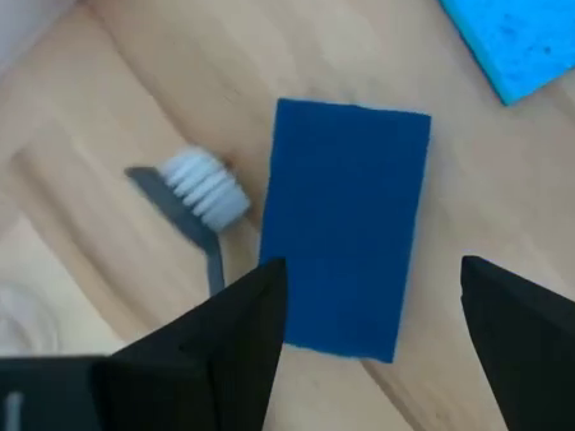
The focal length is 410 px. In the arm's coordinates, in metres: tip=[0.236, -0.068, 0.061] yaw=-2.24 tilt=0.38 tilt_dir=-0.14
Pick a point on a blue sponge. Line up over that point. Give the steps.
Blue sponge: pixel (349, 153)
Where the gripper would land: (394, 248)
Error right in the image ≈ -0.018 m
Error up in the image ≈ 0.039 m
Image right, in the arm's axes = (cos(yaw), sin(yaw)) = (cos(-2.24), sin(-2.24)) = (-0.620, -0.784)
Image up, in the arm's axes = (-sin(yaw), cos(yaw)) = (0.784, -0.620)
Move = error right · image right + error up · image up = -0.018 · (-0.620, -0.784) + 0.039 · (0.784, -0.620) = (0.042, -0.010) m
Goal = tip + move = (0.236, -0.068) + (0.042, -0.010) = (0.278, -0.078) m
Distance to move = √(0.042² + (-0.010)²) = 0.043 m
Already lined up (within 0.02 m)? 0.043 ≥ 0.02, so no
